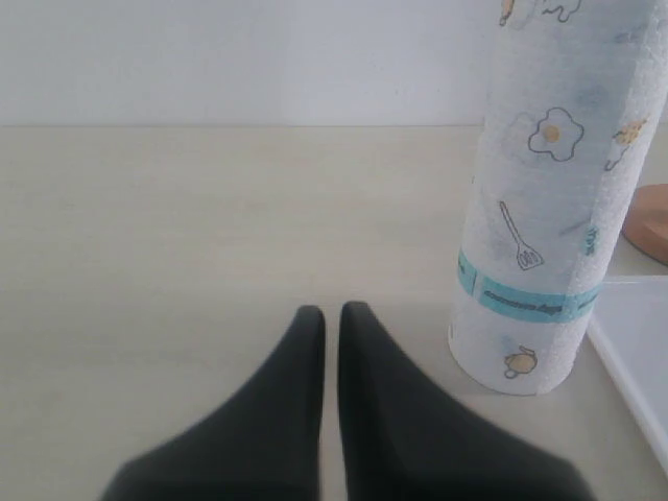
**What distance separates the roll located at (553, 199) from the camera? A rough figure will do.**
0.25 meters

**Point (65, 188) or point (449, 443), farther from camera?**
Point (65, 188)

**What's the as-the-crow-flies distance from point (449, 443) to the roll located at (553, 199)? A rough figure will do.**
0.21 meters

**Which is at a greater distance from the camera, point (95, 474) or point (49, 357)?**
Point (49, 357)

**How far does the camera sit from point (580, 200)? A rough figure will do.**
0.25 meters

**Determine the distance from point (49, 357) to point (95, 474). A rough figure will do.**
0.10 meters

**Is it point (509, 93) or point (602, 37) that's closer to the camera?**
Point (602, 37)

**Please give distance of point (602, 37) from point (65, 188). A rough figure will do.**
0.51 meters

